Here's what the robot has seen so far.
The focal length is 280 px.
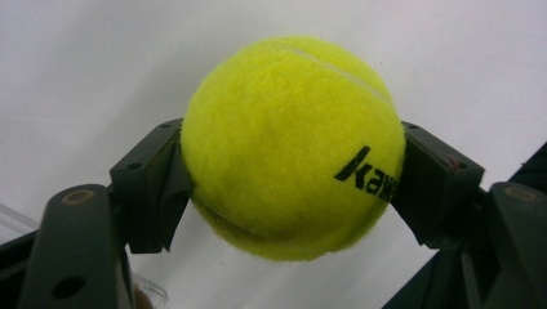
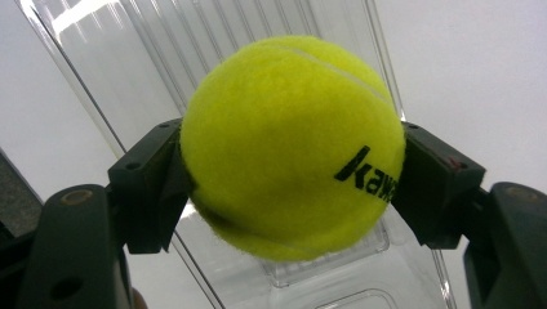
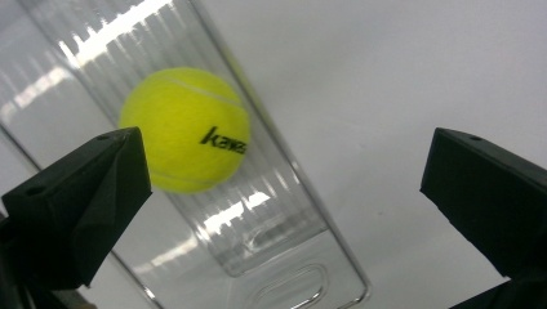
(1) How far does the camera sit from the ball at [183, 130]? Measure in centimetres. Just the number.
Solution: 12.5
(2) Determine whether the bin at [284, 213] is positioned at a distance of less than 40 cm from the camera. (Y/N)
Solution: Y.
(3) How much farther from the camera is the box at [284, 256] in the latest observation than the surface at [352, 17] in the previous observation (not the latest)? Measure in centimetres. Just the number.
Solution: 6.2
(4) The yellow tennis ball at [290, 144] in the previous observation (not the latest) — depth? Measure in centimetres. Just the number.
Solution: 5.4
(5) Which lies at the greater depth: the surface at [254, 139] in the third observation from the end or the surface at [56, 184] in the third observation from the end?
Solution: surface at [56, 184] in the third observation from the end
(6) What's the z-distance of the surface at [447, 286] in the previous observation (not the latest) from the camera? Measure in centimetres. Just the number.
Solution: 21.9
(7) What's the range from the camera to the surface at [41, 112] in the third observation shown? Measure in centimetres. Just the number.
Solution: 18.3
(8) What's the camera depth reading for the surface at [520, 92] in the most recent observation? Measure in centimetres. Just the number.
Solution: 19.0
